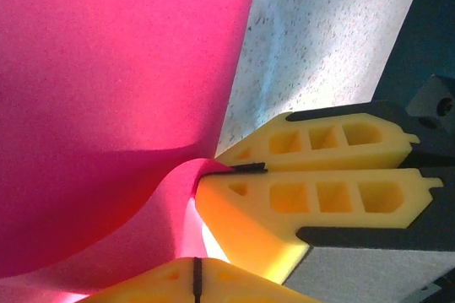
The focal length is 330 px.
### left shift needed to align gripper with the paper near (x=75, y=78)?
Options: No | Yes
Yes

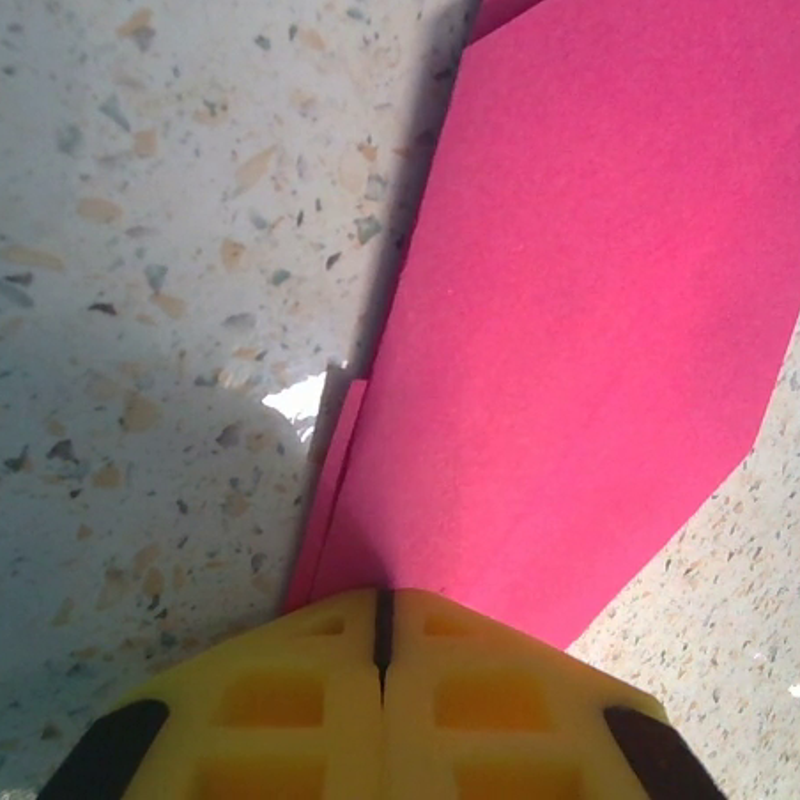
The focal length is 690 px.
### left shift needed to align gripper with the pink paper near (x=622, y=287)?
Options: Yes | No
No

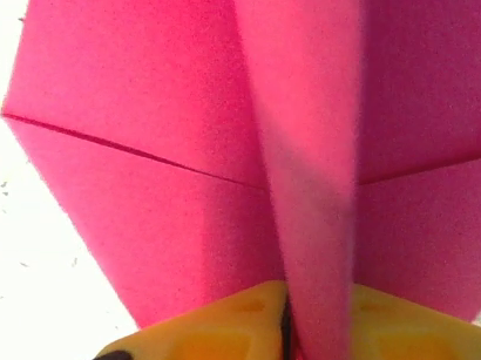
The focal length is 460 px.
### left shift needed to align gripper with the paper plane near (x=455, y=59)?
Options: Yes | No
No

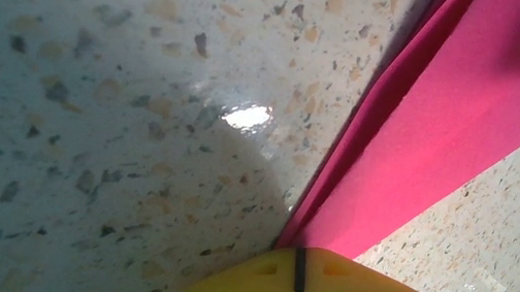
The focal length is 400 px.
### left shift needed to align gripper with the paper near (x=480, y=82)?
Options: No | Yes
No

